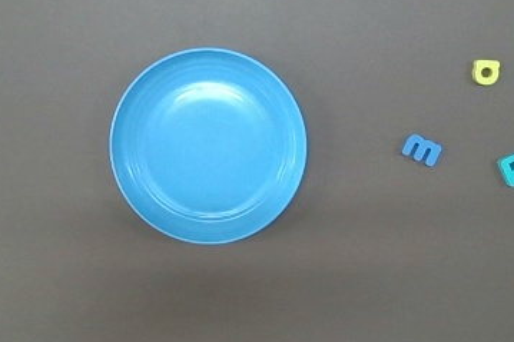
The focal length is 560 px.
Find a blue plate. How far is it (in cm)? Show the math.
Pixel: (208, 129)
Edge pixels: (110, 146), (305, 146)
Span in pixels = 305 - 110 = 195 px
Actual span ≈ 19.5 cm
Distance = focal length · actual span / span in pixels = 560 · 19.5 / 195 = 56.0 cm
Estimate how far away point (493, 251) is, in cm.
58.4
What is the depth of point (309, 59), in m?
0.566
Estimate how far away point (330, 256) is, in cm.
59.1
